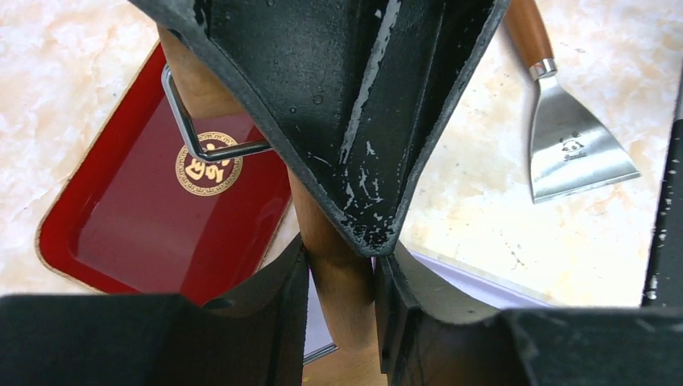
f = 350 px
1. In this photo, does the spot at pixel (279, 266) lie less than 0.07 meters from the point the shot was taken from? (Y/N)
N.
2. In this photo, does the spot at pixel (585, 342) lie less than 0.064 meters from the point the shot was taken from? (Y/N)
Y.
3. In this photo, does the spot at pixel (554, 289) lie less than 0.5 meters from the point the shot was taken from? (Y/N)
Y.
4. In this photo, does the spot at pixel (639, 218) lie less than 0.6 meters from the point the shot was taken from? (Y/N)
Y.
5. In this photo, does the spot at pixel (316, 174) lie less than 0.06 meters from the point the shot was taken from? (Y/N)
N.
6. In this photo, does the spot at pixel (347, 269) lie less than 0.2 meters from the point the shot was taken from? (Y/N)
Y.
